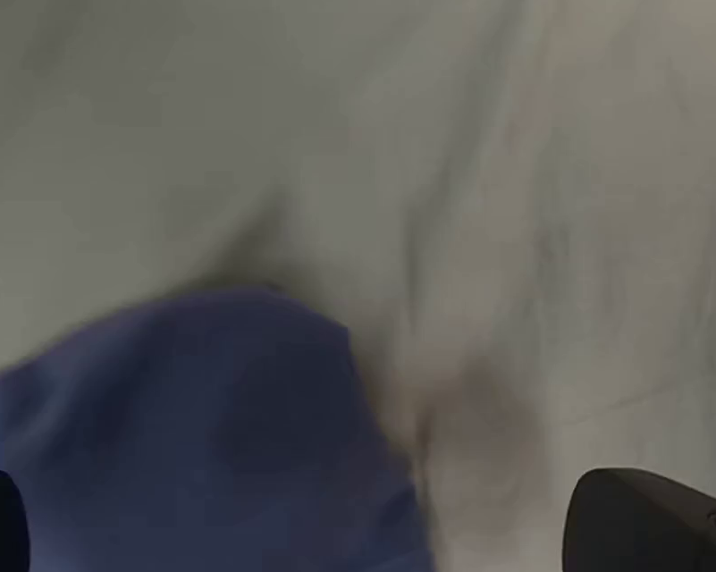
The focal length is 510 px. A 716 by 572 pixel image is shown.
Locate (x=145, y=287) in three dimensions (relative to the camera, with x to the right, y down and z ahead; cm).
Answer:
(-7.1, 0.1, 16.1)

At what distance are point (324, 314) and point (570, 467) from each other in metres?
0.084

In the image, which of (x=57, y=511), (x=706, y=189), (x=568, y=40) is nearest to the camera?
(x=57, y=511)

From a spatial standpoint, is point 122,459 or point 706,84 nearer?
point 122,459

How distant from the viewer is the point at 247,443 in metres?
0.136

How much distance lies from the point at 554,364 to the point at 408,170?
7.9cm

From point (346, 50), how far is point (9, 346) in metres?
0.180

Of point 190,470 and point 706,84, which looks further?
point 706,84

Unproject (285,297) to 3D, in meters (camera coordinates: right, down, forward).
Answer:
(-0.022, 0.004, 0.154)

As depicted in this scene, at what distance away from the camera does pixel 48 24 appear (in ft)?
0.811

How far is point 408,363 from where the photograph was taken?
0.143 m

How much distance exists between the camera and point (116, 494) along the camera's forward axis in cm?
13.3

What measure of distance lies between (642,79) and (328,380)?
0.170 meters

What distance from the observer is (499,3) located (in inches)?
8.01

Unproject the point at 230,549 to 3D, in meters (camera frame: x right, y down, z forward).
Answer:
(-0.033, 0.073, 0.125)

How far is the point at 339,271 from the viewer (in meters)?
0.157

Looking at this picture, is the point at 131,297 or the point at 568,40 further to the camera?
the point at 568,40

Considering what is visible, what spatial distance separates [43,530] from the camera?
0.128 m

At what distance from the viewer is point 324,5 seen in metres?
0.214

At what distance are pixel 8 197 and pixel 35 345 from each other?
0.080 metres

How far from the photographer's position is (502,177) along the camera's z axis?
165 millimetres

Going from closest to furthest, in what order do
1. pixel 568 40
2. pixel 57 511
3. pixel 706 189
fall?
pixel 57 511 → pixel 706 189 → pixel 568 40

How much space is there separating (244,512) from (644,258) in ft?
0.463
